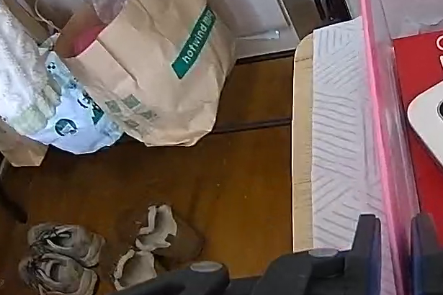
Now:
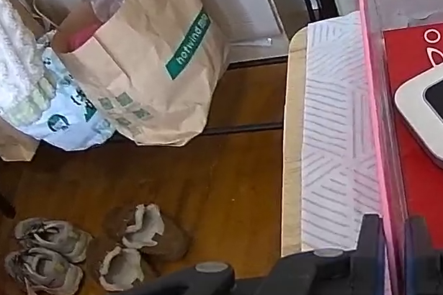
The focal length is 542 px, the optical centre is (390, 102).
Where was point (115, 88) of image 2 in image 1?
[121, 90]
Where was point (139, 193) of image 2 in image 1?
[150, 194]
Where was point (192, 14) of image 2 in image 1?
[197, 12]
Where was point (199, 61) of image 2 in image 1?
[205, 59]
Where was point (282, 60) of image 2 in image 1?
[289, 56]
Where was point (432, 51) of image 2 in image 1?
out of view
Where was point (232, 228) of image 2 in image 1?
[245, 226]
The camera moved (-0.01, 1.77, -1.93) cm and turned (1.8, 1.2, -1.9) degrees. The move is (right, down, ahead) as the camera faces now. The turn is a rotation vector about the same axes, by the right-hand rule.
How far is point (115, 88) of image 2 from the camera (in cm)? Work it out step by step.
Match in image 1: (121, 90)
Lens distortion: too large to triangulate
Estimated depth ~ 92.7 cm
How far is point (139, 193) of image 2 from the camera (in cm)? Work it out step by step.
Match in image 1: (150, 194)
Lens distortion: too large to triangulate
Estimated depth ~ 117.9 cm
